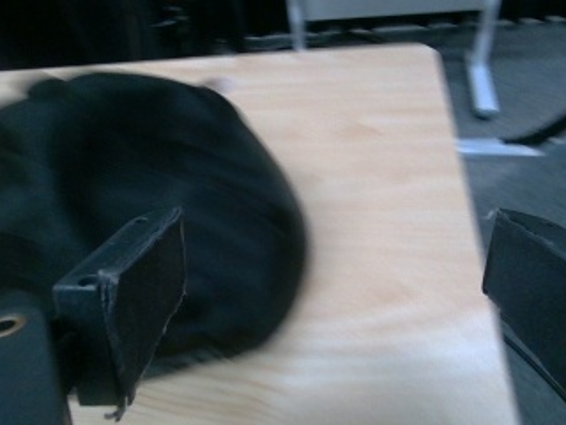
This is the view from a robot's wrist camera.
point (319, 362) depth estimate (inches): 7.7
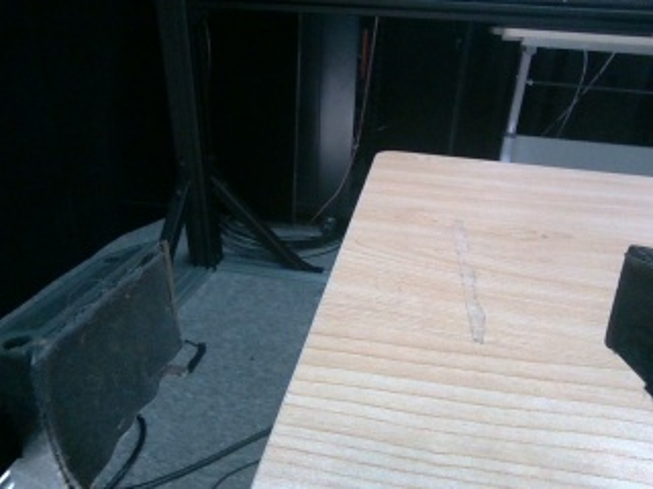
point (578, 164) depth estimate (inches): 64.3
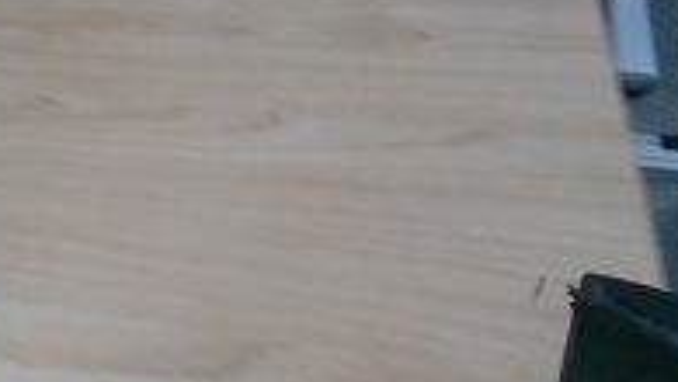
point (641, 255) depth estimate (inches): 8.5
